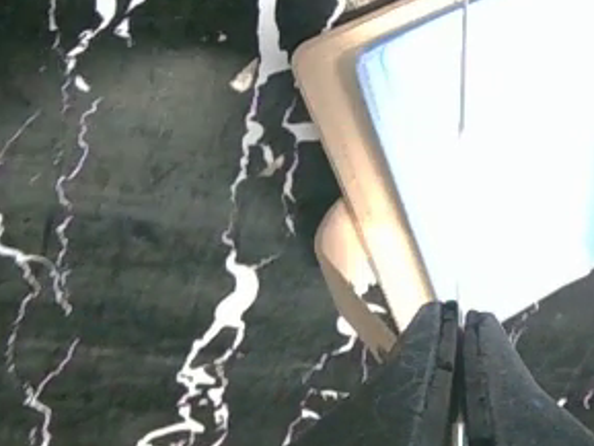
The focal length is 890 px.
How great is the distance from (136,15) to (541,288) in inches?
5.37

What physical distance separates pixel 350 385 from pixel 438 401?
159 mm

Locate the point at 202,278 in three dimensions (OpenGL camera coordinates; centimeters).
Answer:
(-2.1, -1.3, -22.0)

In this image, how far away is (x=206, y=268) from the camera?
0.22 meters

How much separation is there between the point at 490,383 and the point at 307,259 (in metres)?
0.12

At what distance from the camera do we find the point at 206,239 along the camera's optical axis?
8.39 inches

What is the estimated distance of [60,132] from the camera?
0.19 metres

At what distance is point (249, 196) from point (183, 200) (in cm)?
1.5

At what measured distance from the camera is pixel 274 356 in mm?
241

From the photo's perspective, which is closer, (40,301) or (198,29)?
(198,29)

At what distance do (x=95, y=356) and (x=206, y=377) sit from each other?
1.15 inches

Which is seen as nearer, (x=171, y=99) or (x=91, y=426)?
(x=171, y=99)

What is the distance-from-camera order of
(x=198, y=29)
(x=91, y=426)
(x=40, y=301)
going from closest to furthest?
(x=198, y=29) < (x=40, y=301) < (x=91, y=426)

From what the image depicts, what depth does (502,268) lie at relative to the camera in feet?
0.78

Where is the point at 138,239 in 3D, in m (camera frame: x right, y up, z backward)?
(-0.034, -0.004, -0.208)

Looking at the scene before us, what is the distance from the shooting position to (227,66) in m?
0.19

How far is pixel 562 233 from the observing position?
0.789 ft

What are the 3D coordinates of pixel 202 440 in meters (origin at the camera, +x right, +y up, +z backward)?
(-0.024, -0.059, -0.252)

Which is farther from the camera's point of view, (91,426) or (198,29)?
(91,426)

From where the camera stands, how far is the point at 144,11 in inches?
7.02

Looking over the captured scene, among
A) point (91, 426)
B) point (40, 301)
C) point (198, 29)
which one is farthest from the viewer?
point (91, 426)

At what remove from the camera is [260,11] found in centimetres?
18.5

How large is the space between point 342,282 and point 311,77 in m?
0.06
